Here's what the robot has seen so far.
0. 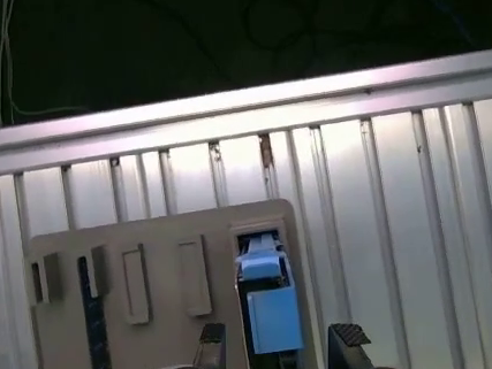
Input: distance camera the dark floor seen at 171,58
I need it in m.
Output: 1.208
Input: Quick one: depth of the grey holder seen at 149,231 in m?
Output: 0.352
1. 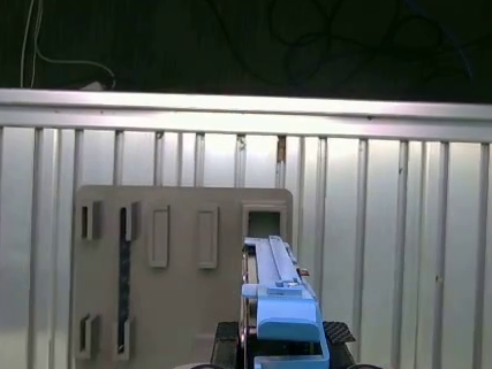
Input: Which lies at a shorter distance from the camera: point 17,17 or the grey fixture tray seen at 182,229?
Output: grey fixture tray seen at 182,229
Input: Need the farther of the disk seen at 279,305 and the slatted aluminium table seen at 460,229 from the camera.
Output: slatted aluminium table
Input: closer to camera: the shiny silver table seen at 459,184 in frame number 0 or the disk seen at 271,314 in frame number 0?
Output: disk
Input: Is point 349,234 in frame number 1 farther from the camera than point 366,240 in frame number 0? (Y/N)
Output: Y.
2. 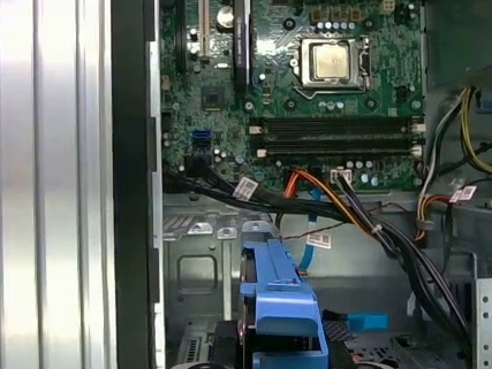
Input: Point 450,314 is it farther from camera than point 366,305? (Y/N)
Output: N.
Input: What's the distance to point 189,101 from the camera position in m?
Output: 0.418
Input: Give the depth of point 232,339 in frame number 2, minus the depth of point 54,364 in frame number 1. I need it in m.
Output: -0.315
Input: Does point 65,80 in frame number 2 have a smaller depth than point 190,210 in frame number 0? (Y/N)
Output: N.
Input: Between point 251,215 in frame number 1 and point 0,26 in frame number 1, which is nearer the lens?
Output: point 251,215 in frame number 1
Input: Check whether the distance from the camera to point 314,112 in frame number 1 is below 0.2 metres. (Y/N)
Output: N.
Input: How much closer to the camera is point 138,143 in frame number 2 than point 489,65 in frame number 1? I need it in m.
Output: 1.002
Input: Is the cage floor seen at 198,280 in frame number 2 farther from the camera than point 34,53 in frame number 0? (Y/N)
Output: N.
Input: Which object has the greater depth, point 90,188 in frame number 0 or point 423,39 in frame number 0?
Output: point 423,39 in frame number 0
